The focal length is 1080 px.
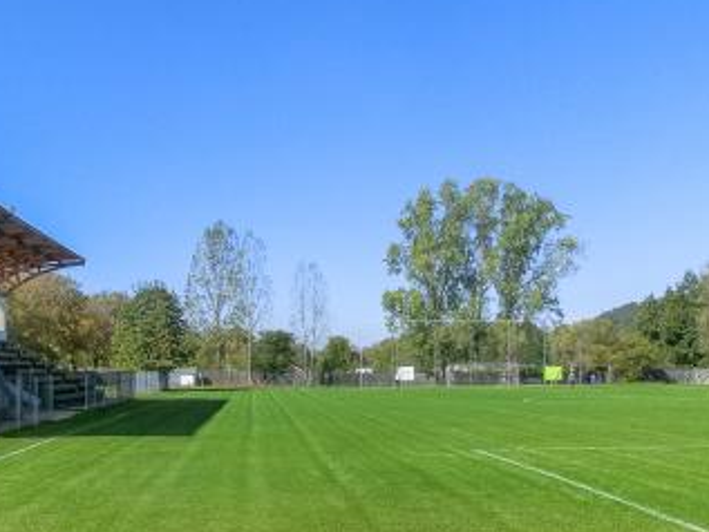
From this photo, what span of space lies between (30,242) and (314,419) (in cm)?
1932

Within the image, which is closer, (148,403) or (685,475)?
(685,475)

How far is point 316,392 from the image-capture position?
78200 millimetres

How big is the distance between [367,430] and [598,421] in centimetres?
725

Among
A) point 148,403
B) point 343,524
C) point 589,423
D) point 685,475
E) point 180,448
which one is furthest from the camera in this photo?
point 148,403

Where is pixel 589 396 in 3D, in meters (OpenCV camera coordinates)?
(12.20, 6.81, 57.75)

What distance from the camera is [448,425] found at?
29865mm

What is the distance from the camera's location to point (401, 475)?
53.6ft

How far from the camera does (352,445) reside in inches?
898

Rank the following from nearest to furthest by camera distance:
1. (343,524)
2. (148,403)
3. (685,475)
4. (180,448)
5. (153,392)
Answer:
1. (343,524)
2. (685,475)
3. (180,448)
4. (148,403)
5. (153,392)

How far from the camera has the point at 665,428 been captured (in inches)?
1093

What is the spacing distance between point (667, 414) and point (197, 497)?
2472 centimetres

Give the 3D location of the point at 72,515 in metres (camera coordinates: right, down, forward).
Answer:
(-3.15, 2.79, 12.01)

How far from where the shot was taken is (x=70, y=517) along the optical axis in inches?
466

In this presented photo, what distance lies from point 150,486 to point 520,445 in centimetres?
939

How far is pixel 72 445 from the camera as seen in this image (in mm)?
23193

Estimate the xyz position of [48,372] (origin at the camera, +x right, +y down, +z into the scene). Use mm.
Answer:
(-14194, 4932, 49558)

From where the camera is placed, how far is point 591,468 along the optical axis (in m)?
17.0

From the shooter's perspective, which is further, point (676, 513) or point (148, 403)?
point (148, 403)

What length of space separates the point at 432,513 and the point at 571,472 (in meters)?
4.92

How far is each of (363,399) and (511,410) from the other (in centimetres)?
2028

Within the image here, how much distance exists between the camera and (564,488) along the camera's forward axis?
1425 cm
